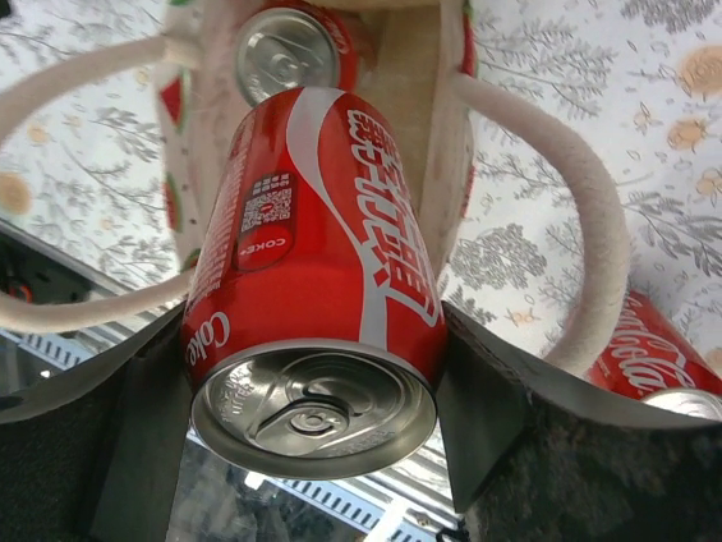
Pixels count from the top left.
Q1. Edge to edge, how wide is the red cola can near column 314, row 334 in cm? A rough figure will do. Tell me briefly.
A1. Approximately 6 centimeters.

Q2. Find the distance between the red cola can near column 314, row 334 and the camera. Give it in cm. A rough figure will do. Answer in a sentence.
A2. The camera is 9 centimeters from the red cola can near column 314, row 334.

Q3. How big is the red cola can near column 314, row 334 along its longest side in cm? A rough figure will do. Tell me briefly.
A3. around 12 centimeters

